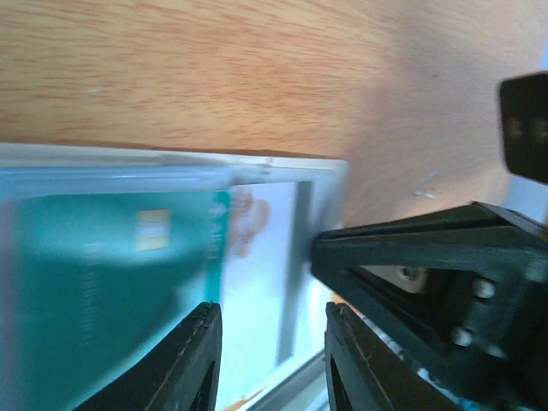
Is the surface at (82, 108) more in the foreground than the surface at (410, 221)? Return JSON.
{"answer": true}
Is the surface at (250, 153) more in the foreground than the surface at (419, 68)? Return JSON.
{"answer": true}
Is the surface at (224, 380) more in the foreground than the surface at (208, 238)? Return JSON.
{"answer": false}
